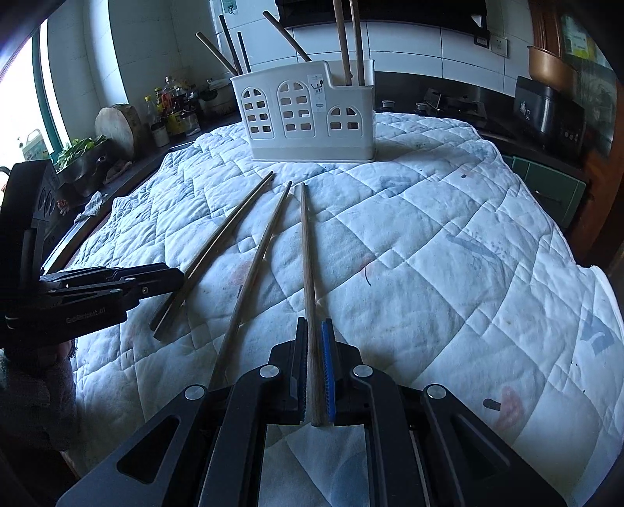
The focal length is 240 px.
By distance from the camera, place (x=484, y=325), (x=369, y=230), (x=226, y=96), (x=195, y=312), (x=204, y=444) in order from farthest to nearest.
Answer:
1. (x=226, y=96)
2. (x=369, y=230)
3. (x=195, y=312)
4. (x=484, y=325)
5. (x=204, y=444)

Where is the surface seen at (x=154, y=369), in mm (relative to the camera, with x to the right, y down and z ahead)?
(-112, 74, 133)

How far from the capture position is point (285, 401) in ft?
0.217

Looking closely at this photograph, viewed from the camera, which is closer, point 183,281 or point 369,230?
point 183,281

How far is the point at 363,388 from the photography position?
7.0cm

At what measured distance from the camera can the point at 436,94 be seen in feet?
2.055

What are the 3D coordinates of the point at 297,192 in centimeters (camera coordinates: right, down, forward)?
(-1.5, -8.1, 25.7)

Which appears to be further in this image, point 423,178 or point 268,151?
point 268,151

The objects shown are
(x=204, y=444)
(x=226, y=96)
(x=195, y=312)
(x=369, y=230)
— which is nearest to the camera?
(x=204, y=444)

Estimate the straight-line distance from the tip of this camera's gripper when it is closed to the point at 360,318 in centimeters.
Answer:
3.4

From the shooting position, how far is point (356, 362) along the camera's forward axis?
0.085 metres

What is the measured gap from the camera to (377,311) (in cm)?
14.7

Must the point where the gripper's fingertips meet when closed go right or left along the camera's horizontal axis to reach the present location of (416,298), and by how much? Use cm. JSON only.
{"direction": "right", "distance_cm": 6.9}

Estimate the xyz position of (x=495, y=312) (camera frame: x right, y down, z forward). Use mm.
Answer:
(129, 33, 129)

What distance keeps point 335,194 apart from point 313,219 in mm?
49

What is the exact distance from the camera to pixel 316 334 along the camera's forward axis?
139mm

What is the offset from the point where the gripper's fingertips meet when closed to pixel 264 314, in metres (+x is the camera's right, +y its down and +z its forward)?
(-0.033, -0.004, 0.028)

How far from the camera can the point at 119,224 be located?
0.986ft

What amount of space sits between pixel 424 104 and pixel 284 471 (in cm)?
83.4

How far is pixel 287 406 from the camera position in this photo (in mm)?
64

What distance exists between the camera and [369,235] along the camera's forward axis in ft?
0.646

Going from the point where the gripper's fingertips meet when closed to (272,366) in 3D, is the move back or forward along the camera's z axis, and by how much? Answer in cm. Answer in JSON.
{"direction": "back", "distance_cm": 5.1}

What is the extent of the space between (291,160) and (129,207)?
302 mm

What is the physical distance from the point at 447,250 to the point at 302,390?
0.163 metres

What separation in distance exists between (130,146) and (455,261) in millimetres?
1041

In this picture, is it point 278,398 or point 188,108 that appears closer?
point 278,398

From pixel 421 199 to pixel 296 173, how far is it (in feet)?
0.508
